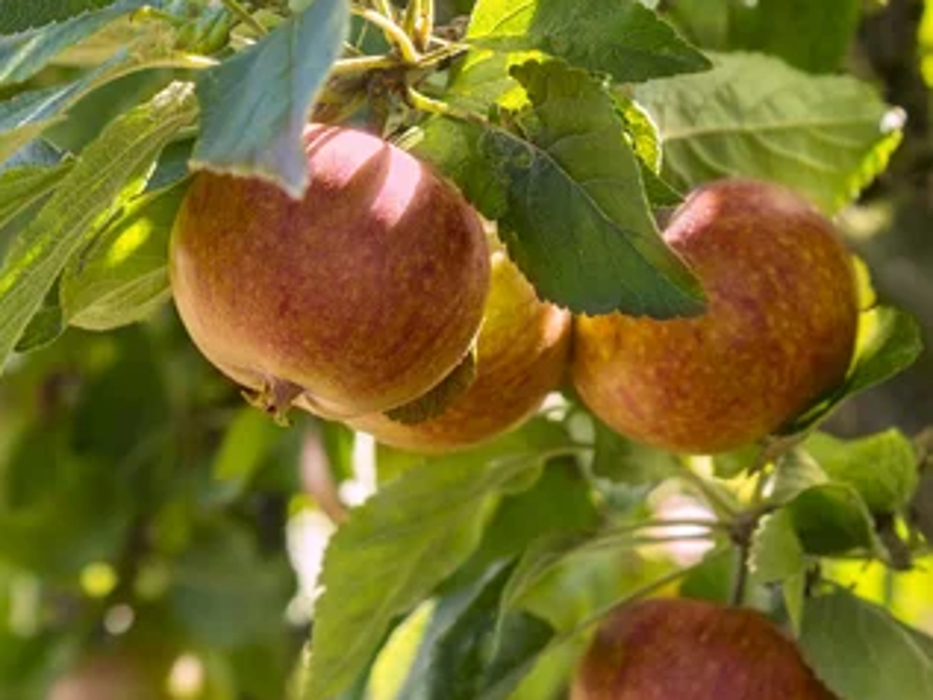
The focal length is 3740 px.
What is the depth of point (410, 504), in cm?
93.1
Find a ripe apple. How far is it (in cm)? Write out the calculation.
Position in the image: (334, 277)
Edges: (172, 277), (490, 277)
Size in the image = 490 − 172 = 318 px
Physical size ≈ 6.6 cm
Distance from the camera = focal length × physical size ÷ size in the image = 3740 × 6.6 ÷ 318 = 77.6 cm
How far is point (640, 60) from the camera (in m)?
0.772
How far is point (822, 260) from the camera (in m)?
0.859
